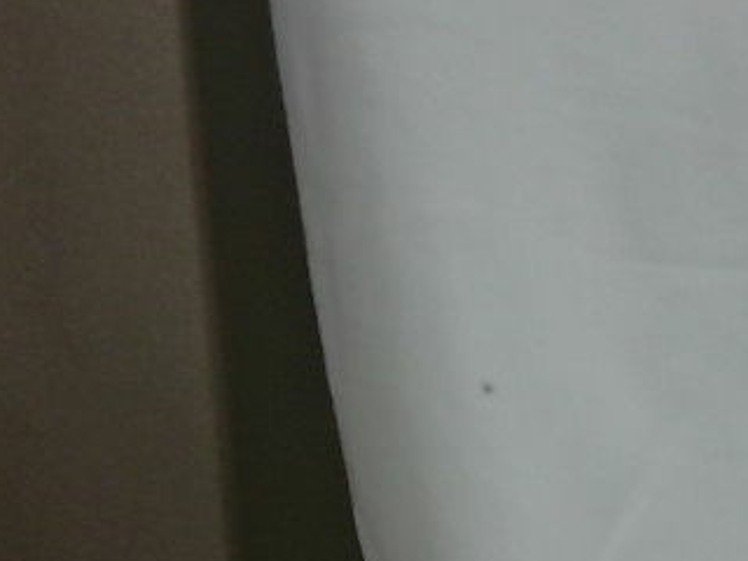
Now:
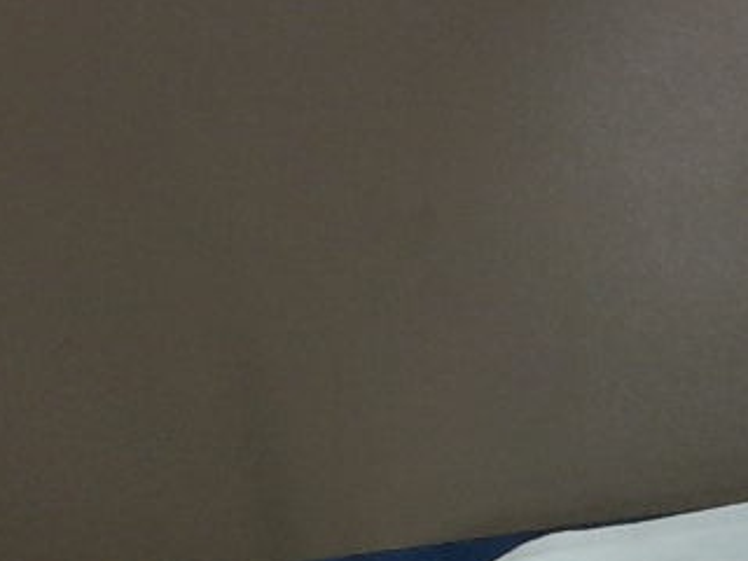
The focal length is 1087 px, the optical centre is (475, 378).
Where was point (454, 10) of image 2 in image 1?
out of view
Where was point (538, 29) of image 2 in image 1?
out of view
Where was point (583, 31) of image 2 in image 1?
out of view
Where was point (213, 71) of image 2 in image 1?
out of view
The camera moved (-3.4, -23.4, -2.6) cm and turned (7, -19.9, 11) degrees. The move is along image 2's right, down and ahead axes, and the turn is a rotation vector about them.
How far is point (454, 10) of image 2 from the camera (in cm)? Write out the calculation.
Match in image 1: out of view, so can't triangulate
Depth: about 30.0 cm
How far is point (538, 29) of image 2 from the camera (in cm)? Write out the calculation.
Match in image 1: out of view, so can't triangulate
Depth: about 30.1 cm
